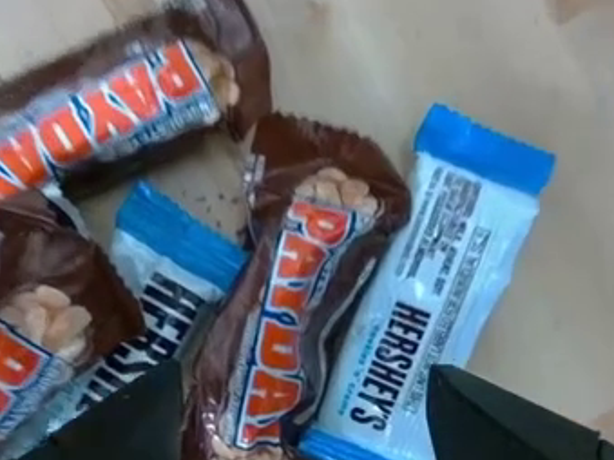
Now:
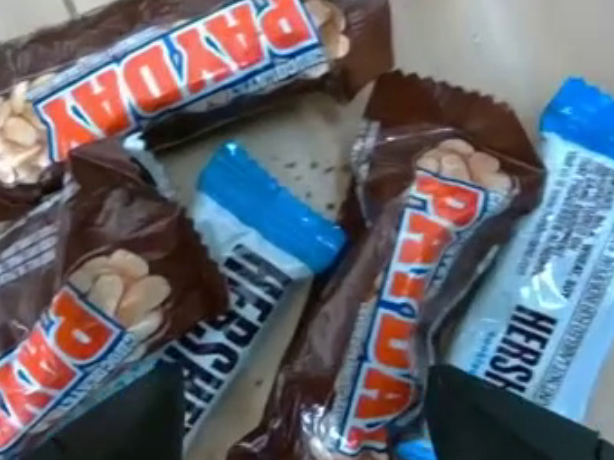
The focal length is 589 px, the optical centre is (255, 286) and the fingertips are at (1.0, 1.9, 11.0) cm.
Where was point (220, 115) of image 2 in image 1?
[130, 160]
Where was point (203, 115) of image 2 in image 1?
[114, 162]
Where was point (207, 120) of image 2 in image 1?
[120, 165]
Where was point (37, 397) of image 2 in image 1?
out of view
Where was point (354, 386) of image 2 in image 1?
[244, 388]
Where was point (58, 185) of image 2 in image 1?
out of view
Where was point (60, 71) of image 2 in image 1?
out of view
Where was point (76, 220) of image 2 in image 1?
[4, 262]
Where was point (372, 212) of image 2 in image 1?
[258, 236]
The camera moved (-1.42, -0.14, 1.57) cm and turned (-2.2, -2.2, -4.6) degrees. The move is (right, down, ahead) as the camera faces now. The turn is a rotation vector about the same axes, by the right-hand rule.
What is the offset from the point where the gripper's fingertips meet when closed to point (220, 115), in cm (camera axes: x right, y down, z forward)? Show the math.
Same point in image 1: (130, 160)
Lens distortion: small
Corrected for the turn = (130, 160) rotated by (2.2, 2.2, 4.6) degrees = (164, 128)
Shift in x = 164 − 220 = -56 px
Pixels from centre = 164 − 255 = -91 px
Depth = (focal length × move right − pixels from centre × move ahead) ÷ shift = (589 × (-1.42) − (-91) × 1.57) ÷ (-56) = (-836.38 − (-142.87)) ÷ (-56) = -693.51 ÷ (-56) = 12.4 cm
Right of the camera = (x − centre x) × depth ÷ focal length = (220 − 255) × 12.4 ÷ 589 = -0.7 cm
Down from the camera = (y − centre y) × depth ÷ focal length = (115 − 286) × 12.4 ÷ 589 = -3.6 cm
From the fingertips = (right, down, depth) − fingertips = (-0.7, -3.6, 12.4) − (1.0, 1.9, 11.0) = (-1.7, -5.5, 1.4) cm
Between the fingers? no
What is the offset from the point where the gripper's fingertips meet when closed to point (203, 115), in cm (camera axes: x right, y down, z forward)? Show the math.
Same point in image 1: (114, 162)
Lens distortion: small
Corrected for the turn = (114, 162) rotated by (2.2, 2.2, 4.6) degrees = (148, 129)
Shift in x = 148 − 203 = -55 px
Pixels from centre = 148 − 255 = -107 px
Depth = (focal length × move right − pixels from centre × move ahead) ÷ shift = (589 × (-1.42) − (-107) × 1.57) ÷ (-55) = (-836.38 − (-167.99)) ÷ (-55) = -668.39 ÷ (-55) = 12.2 cm
Right of the camera = (x − centre x) × depth ÷ focal length = (203 − 255) × 12.2 ÷ 589 = -1.1 cm
Down from the camera = (y − centre y) × depth ÷ focal length = (115 − 286) × 12.2 ÷ 589 = -3.5 cm
From the fingertips = (right, down, depth) − fingertips = (-1.1, -3.5, 12.2) − (1.0, 1.9, 11.0) = (-2.1, -5.4, 1.2) cm
Between the fingers? no
